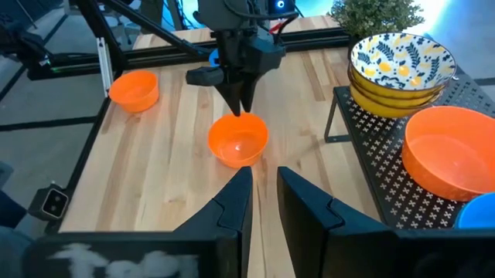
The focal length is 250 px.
- Using the wrist camera's axes, express the position of the cream patterned mini bowl at (403, 64) relative to the orange bowl at (449, 146) as left/right, up/down and forward/back distances.
A. right 3.6 cm, up 11.7 cm, forward 3.9 cm
B. right 3.6 cm, down 11.7 cm, forward 3.9 cm
C. left 3.6 cm, up 11.7 cm, forward 3.9 cm
D. left 3.6 cm, down 11.7 cm, forward 3.9 cm
- C
- Can you tell me which way the gripper should slide sideways to line up with the blue bowl at (476, 215)?
A. right
B. left
- A
- Versus the blue bowl at (476, 215), is the cream patterned mini bowl at (403, 64) closer or farther in camera depth?
A. farther
B. closer
- A
